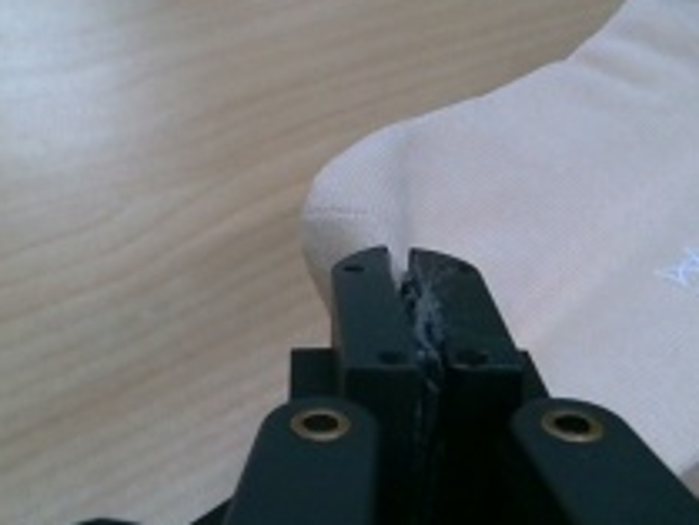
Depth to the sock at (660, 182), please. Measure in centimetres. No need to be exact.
around 15 cm
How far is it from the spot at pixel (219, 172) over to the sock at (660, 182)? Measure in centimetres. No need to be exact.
around 12 cm
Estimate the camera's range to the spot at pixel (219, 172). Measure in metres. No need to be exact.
around 0.21 m
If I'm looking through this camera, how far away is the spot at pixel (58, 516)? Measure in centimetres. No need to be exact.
around 13 cm
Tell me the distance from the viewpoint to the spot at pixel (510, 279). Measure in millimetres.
around 128 mm
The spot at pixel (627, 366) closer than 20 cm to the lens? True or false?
true
